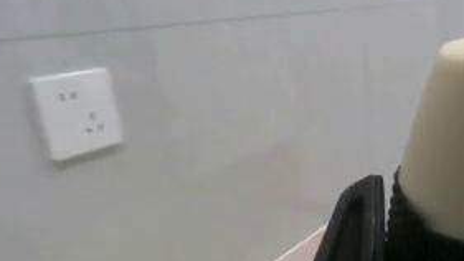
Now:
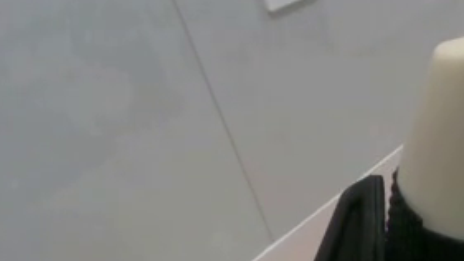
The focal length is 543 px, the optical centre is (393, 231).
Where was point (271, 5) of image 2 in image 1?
[57, 154]
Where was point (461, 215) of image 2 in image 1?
moved
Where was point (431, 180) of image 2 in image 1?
moved
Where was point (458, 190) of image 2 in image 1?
moved
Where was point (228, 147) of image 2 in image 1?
out of view
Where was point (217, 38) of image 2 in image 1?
out of view
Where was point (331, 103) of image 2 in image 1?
[128, 259]
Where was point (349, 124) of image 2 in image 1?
out of view
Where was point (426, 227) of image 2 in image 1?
moved
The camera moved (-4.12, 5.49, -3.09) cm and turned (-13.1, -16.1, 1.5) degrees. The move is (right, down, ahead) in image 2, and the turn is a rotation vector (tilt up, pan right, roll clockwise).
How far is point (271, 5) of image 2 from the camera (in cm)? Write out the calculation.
Match in image 1: (57, 154)
Lens distortion: small
Without the rotation = (57, 154) rotated by (13.1, 16.1, -1.5) degrees = (226, 45)
Parallax in x = 226 - 271 = -45 px
Pixels from centre = 226 - 393 = -167 px
Depth = (focal length · move right - pixels from centre · move ahead) / parallax = (543 · (-4.12) - (-167) · (-3.09)) / (-45) = (-2237.16 - 516.03) / (-45) = -2753.19 / (-45) = 61.2 cm
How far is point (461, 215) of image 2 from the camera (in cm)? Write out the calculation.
Match in image 1: it moved, so can't triangulate
Estimated depth ≈ 9.3 cm
